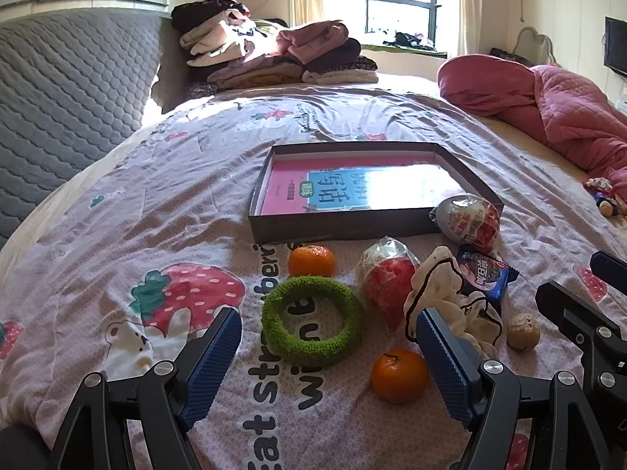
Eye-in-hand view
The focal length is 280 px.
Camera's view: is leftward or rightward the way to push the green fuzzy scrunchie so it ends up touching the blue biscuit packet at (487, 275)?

rightward

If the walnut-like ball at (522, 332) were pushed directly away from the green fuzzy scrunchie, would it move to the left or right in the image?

right

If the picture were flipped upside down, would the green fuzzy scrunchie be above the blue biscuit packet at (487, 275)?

yes

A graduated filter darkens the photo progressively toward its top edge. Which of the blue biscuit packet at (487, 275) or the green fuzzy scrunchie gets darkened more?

the blue biscuit packet

